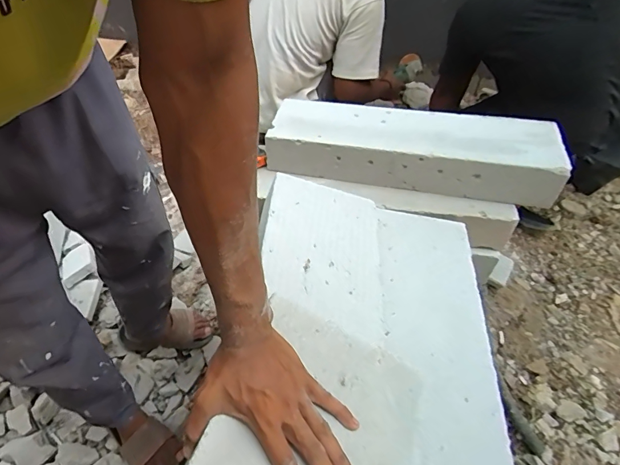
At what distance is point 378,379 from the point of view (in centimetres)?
45.7

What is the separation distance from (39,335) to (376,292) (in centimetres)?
52.8

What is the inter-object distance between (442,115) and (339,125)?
0.24 meters

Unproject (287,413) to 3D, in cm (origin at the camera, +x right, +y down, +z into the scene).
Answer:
(-2.3, 16.6, 37.4)

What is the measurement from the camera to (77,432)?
3.105ft

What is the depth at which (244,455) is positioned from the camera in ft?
1.19

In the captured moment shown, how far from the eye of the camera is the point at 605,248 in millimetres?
1413

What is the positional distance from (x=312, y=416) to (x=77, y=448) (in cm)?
86.9

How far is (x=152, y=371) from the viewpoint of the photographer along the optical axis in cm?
102.6

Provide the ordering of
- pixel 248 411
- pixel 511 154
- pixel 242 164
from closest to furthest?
pixel 242 164 < pixel 248 411 < pixel 511 154

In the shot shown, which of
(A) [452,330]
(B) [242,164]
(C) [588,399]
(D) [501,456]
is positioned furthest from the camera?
(C) [588,399]

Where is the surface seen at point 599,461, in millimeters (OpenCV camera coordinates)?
(619, 497, 990)

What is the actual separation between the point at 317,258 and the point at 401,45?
1255 mm

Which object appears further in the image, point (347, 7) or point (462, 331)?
point (347, 7)

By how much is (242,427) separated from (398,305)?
15.54 inches

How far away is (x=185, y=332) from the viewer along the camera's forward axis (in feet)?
3.48

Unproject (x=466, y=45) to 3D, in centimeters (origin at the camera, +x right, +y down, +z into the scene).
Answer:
(43.4, -53.2, 117.3)

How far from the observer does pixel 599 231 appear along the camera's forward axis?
1443mm

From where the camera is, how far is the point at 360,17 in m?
1.12

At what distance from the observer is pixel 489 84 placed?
160.5cm

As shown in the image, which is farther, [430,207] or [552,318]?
[552,318]

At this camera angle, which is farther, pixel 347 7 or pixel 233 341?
pixel 347 7

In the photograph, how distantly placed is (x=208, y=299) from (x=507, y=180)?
0.84m
